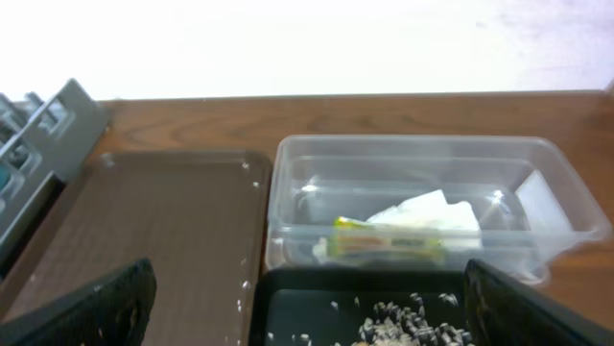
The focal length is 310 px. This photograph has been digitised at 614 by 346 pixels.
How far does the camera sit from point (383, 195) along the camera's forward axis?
0.44m

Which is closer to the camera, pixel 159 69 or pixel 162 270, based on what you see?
pixel 162 270

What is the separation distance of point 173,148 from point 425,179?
15.76 inches

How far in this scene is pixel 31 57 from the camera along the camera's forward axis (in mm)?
547

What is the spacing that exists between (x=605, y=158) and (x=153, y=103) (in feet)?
2.55

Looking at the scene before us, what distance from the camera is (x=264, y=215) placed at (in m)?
0.43

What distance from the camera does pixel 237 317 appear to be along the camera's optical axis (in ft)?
1.12

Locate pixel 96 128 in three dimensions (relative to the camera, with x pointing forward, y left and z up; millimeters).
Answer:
(543, 366, 76)

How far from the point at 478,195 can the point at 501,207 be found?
31mm

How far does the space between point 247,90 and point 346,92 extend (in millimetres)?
190

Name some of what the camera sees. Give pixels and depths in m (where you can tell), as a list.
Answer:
- clear tub [298,192]
- wrapper [384,240]: 0.315 m

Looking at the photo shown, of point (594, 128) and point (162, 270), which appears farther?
point (594, 128)

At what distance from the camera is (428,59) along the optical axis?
0.54 m

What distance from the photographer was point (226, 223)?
42.1cm

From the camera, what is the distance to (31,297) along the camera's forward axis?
14.35 inches

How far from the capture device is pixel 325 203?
0.43m

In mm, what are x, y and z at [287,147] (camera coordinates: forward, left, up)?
(374, 20, 29)
